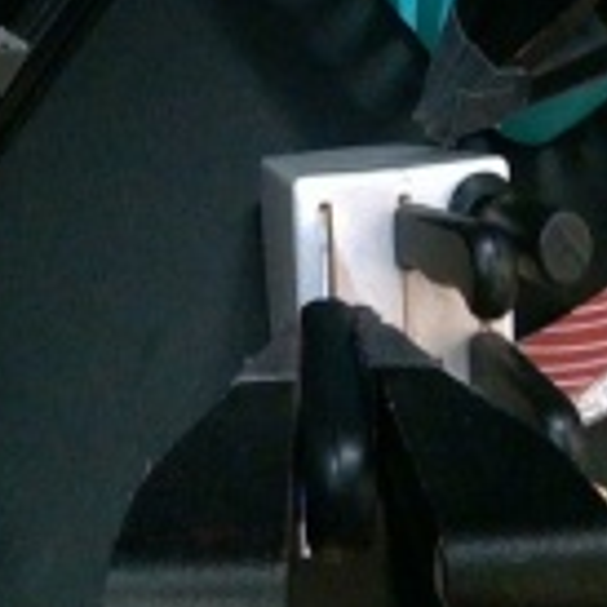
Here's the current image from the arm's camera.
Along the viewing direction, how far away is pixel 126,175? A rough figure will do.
0.35 meters
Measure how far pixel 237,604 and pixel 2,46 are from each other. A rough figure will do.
0.32 meters
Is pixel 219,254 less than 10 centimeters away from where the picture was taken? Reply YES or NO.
NO
